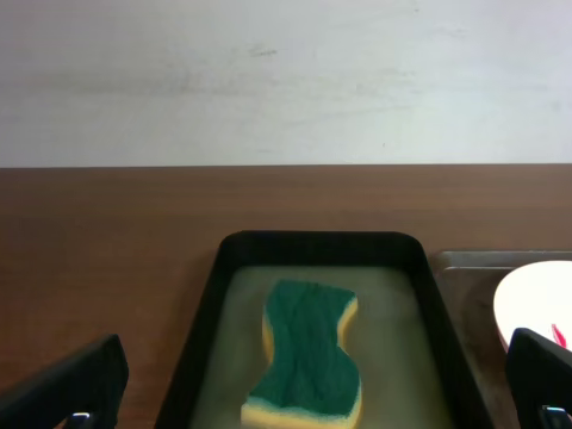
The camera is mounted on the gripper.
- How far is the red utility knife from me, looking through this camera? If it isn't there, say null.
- null
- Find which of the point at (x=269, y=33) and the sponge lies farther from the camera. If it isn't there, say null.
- The farther one is the point at (x=269, y=33).
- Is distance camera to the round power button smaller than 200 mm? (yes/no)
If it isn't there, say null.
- null
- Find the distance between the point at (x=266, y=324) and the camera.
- About 289 mm from the camera.
